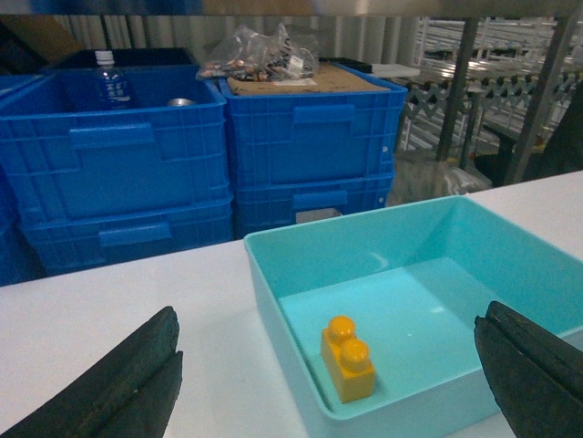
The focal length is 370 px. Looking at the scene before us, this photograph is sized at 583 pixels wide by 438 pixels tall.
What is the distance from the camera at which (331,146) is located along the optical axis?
0.652 meters

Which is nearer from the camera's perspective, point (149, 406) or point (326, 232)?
point (149, 406)

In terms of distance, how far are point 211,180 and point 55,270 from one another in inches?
11.22

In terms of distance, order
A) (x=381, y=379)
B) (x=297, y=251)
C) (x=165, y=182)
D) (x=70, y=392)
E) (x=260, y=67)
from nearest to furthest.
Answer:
(x=70, y=392), (x=381, y=379), (x=297, y=251), (x=165, y=182), (x=260, y=67)

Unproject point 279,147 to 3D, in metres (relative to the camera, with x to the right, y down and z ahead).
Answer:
(-0.037, -0.136, 0.627)

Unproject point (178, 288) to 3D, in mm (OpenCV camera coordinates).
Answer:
(-163, 82, 489)

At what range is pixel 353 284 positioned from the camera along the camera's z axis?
49.3 centimetres

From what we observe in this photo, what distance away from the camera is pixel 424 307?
45.5 cm

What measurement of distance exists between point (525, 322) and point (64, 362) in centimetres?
44.4

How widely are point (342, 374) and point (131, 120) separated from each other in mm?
421

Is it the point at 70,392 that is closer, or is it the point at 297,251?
the point at 70,392

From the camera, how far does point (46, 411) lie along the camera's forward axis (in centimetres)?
6.6

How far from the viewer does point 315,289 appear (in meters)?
0.482

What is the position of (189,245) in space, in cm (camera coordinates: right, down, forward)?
(-18.8, 3.0, 62.1)

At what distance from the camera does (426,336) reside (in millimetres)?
413

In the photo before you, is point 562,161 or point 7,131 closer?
point 7,131

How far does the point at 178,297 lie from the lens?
1.563ft

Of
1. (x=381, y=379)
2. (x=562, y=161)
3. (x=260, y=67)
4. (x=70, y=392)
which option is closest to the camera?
(x=70, y=392)

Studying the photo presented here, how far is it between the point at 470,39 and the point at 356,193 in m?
1.087

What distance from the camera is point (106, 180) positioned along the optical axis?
1.744ft

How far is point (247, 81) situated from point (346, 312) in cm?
51.5

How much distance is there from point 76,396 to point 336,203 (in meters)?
0.639

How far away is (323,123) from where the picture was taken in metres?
0.626
